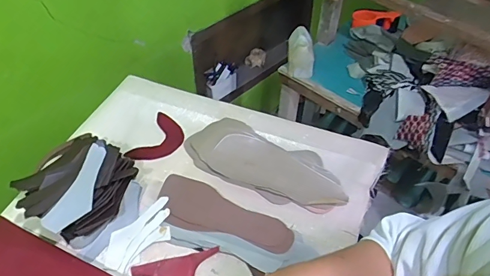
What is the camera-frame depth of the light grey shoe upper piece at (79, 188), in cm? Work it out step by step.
Opposite edges: (104, 145), (46, 229)
True size across the view: about 16.6 cm
Size in the image = sqrt((104 - 46)^2 + (229 - 145)^2) = 102 px
Focal length: about 410 px
Depth = focal length * true size / size in the image = 410 * 16.6 / 102 = 66.7 cm
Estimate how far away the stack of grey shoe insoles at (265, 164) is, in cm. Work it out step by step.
Opposite edges: (191, 135), (348, 200)
True size across the view: about 33.2 cm
Size in the image = sqrt((348 - 191)^2 + (200 - 135)^2) = 170 px
Depth = focal length * true size / size in the image = 410 * 33.2 / 170 = 80.1 cm
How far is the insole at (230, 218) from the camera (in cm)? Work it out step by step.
Opposite edges: (158, 195), (294, 235)
True size across the view: about 25.2 cm
Size in the image = sqrt((294 - 158)^2 + (235 - 195)^2) = 142 px
Depth = focal length * true size / size in the image = 410 * 25.2 / 142 = 72.8 cm
